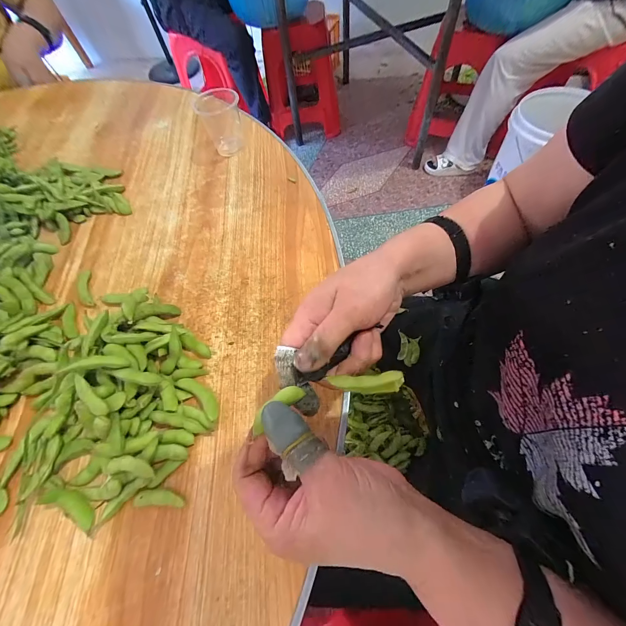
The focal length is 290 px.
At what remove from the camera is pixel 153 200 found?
0.41 metres

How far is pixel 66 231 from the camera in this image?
1.283 ft

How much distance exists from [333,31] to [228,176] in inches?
78.21

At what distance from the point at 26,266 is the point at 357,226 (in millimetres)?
1129

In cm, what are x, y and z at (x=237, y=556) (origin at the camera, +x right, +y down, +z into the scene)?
(-5.7, 18.5, 22.0)

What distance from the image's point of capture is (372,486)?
0.534ft

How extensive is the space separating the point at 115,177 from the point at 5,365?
29.7cm

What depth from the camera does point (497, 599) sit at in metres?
0.16

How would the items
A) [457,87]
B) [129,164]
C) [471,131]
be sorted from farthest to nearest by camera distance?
[457,87], [471,131], [129,164]

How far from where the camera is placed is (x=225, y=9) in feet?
3.77

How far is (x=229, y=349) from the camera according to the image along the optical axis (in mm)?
298

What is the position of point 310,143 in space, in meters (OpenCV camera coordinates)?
(-0.014, -0.912, 1.555)

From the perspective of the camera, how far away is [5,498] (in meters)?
0.25

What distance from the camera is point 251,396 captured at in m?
0.27

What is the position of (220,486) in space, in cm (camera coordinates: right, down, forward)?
(-7.7, 14.5, 24.2)

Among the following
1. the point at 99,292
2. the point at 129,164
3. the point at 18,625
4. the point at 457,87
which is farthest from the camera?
the point at 457,87

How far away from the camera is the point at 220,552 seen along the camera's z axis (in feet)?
0.73

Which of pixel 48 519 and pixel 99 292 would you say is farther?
pixel 99 292

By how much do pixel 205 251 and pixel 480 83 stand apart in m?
1.32

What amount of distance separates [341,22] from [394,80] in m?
0.46

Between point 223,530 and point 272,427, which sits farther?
point 223,530

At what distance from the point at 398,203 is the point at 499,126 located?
0.49 m

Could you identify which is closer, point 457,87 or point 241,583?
point 241,583
